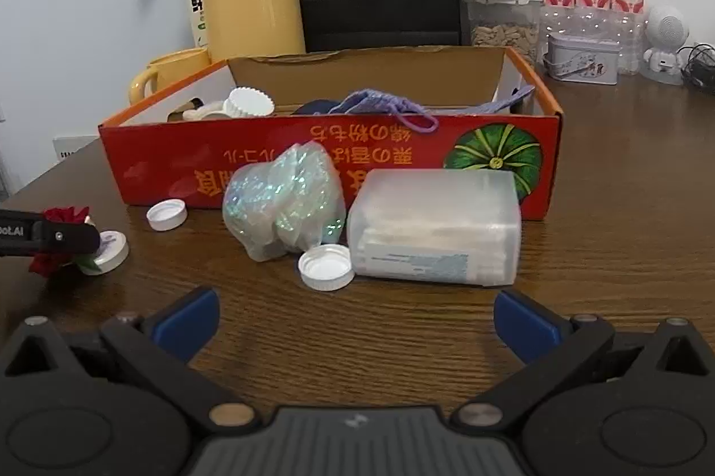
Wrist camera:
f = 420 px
distance from camera to the iridescent plastic bag?
~8.3 inches
The iridescent plastic bag width?
~2.6 inches
How wide is the translucent plastic container at x=450, y=226, so I know how far to open the claw?
~3.3 inches
Find the distance between the translucent plastic container at x=450, y=226 and the camera.
~7.7 inches
What's the as-the-crow-flies distance from the translucent plastic container at x=450, y=226 to the red cardboard box at x=159, y=159?
~8.3 inches
what is distance of the red cardboard box to the camera
~11.1 inches
